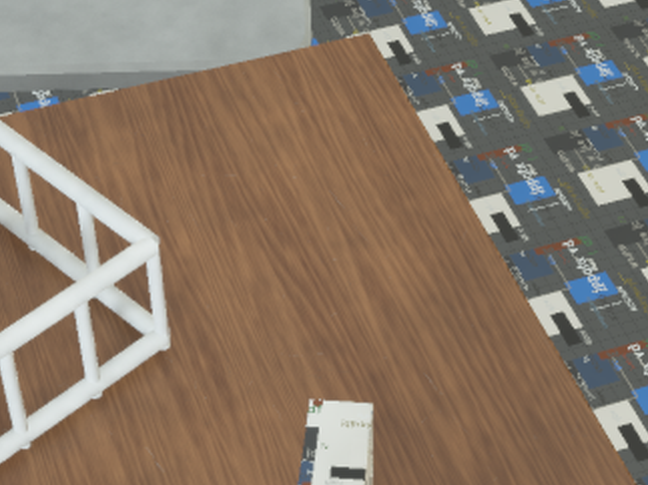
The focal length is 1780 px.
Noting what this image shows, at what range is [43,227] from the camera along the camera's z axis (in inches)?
40.48

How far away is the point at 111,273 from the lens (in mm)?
889

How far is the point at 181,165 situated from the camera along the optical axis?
1065 mm

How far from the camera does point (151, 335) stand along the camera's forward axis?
3.115ft
